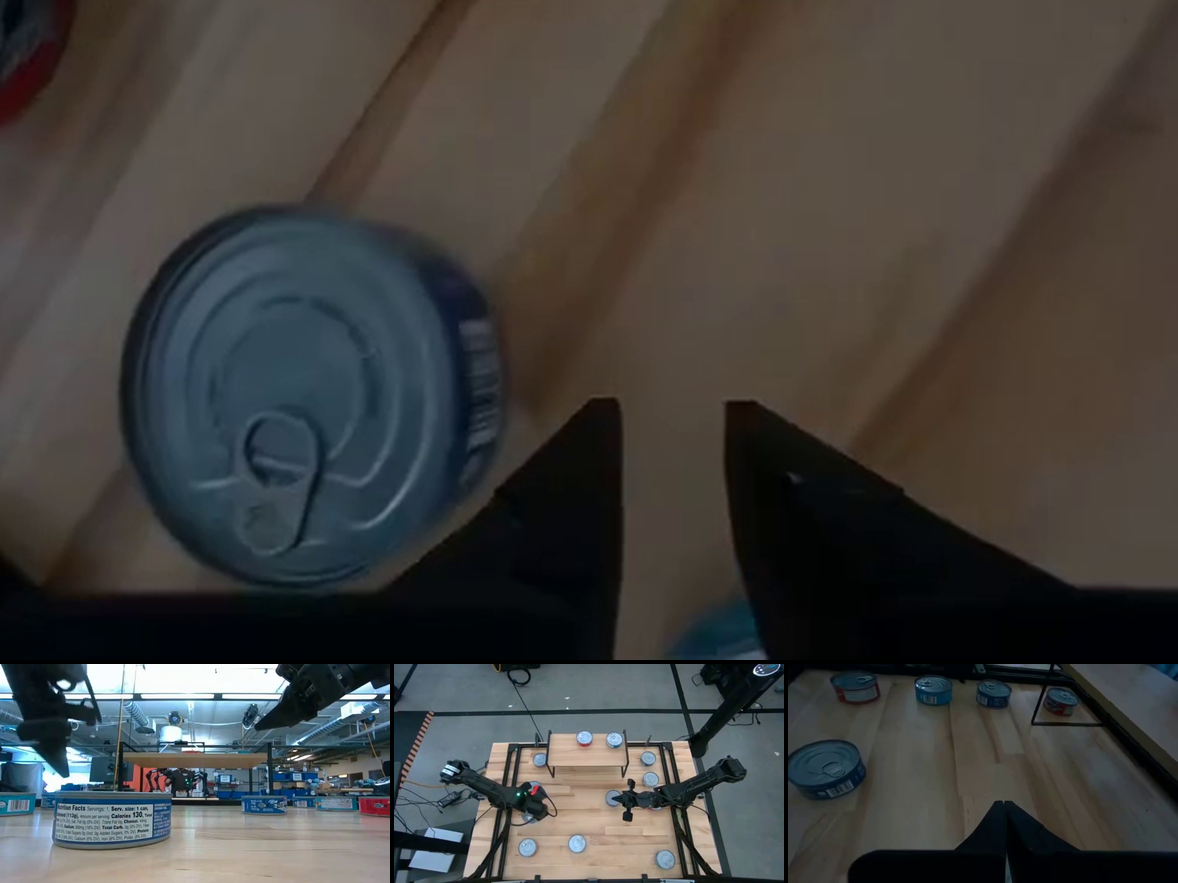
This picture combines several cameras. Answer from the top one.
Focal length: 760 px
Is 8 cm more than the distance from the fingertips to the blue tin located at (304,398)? no
